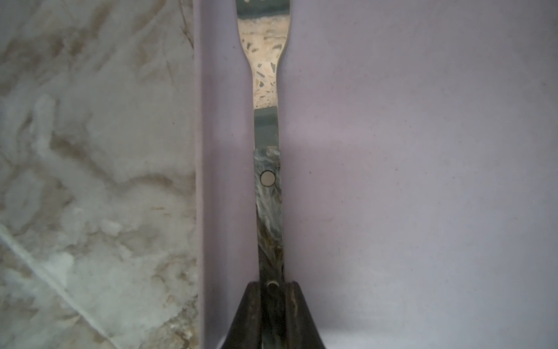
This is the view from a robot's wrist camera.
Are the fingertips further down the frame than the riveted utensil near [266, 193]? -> Yes
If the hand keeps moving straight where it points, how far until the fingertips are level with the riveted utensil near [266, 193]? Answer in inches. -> 0.5
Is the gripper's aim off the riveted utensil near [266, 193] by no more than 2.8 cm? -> No
